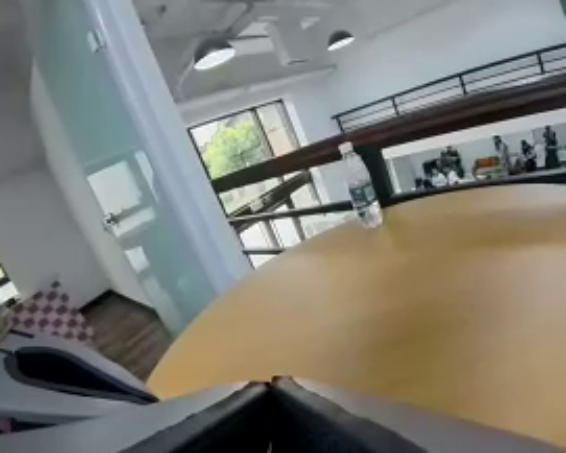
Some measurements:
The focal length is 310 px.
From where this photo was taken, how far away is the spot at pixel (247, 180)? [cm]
Estimated at 129.6cm.

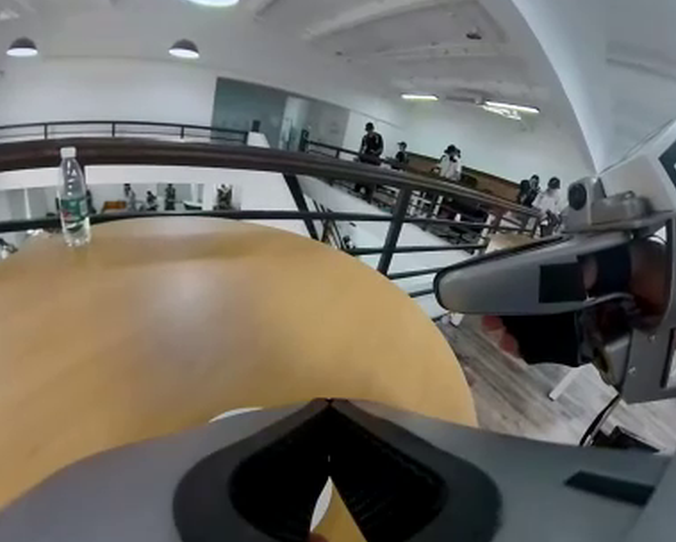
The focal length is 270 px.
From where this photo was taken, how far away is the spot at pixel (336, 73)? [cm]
Estimated at 614.3cm.

